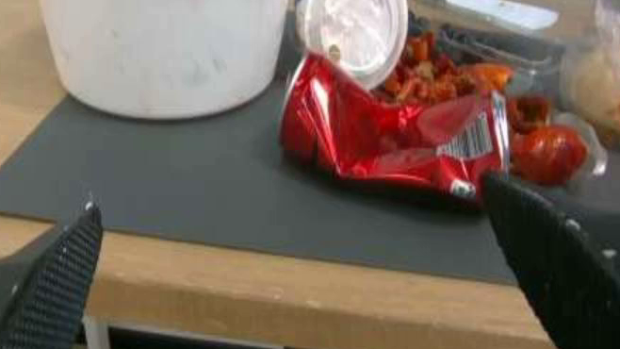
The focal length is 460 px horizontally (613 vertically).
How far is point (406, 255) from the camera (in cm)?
25.4
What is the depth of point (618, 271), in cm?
7.4
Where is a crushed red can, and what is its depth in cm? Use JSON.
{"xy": [361, 137], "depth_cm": 30.1}
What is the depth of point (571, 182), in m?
0.316
